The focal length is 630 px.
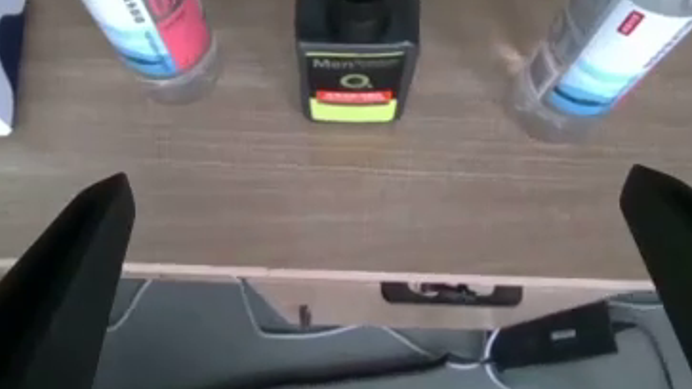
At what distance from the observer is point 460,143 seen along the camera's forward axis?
41.2cm

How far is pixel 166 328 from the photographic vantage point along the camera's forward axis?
103.4cm

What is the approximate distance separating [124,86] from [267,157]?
0.354 ft

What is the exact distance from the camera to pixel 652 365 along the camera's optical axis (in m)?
1.07

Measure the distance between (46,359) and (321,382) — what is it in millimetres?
1001

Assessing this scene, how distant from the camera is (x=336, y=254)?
0.39m

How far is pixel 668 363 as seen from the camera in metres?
1.07

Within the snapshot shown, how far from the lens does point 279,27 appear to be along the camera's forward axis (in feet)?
1.40

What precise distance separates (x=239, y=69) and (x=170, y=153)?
7.3cm

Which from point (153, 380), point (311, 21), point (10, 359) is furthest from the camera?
point (153, 380)

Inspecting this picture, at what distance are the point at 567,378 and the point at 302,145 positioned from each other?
0.84m

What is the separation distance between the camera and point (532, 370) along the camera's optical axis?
1061 mm

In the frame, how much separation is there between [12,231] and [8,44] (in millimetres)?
121

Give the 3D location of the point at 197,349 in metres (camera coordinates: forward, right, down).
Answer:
(1.020, -0.247, 0.258)

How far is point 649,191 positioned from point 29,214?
0.37 m

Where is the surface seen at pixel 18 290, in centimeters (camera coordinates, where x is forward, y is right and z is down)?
(9.0, -4.8, 1.4)

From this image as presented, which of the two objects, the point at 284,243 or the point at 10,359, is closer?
the point at 10,359

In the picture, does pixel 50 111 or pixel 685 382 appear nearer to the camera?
pixel 50 111

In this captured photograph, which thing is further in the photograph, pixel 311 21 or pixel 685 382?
pixel 685 382

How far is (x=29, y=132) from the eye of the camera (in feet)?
1.31

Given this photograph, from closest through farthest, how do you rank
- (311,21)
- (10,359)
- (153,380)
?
(10,359) → (311,21) → (153,380)

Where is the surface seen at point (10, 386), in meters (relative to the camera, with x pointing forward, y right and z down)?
(0.076, -0.042, 0.024)

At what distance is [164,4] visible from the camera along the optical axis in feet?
1.01
